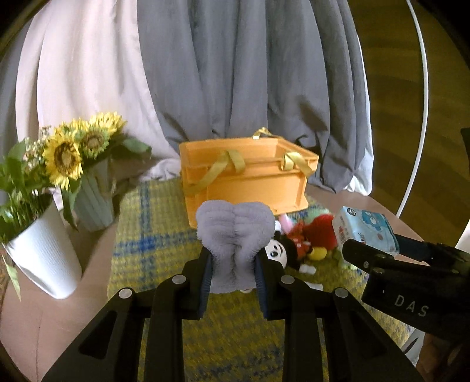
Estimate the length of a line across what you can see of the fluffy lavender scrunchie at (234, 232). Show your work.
True size ≈ 3.9 cm
Opposite edges: (204, 247), (268, 243)
Size in pixels = √((268 − 204)² + (247 − 243)²) = 64 px
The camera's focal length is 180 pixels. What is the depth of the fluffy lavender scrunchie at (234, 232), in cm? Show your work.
Depth = focal length × true size / size in pixels = 180 × 3.9 / 64 = 11.0 cm
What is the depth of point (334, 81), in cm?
38.6
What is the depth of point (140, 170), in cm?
52.8
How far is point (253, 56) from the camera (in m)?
0.366
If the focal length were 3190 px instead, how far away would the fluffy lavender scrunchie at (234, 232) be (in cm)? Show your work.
Depth = focal length × true size / size in pixels = 3190 × 3.9 / 64 = 194.4 cm
